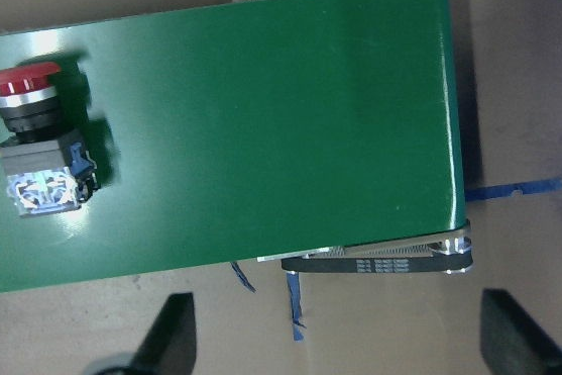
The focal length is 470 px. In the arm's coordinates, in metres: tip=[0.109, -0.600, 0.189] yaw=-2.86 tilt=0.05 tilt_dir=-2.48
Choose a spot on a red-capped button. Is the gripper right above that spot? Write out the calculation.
Red-capped button: pixel (23, 79)
Spot straight below the gripper: (311, 210)
Offset right in the image ≈ -0.150 m
Offset up in the image ≈ 0.082 m
Image right, in the arm's axes = (cos(yaw), sin(yaw)) = (cos(-2.86), sin(-2.86)) = (-0.961, -0.278)
Image up, in the arm's axes = (-sin(yaw), cos(yaw)) = (0.278, -0.961)
Move = offset right × image right + offset up × image up = -0.150 × (-0.961, -0.278) + 0.082 × (0.278, -0.961) = (0.167, -0.037) m
Target = tip + move = (0.109, -0.600) + (0.167, -0.037) = (0.276, -0.637) m
Distance to move = √(0.167² + (-0.037)²) = 0.171 m
Lined up (within 0.02 m)? 0.171 ≥ 0.02, so no
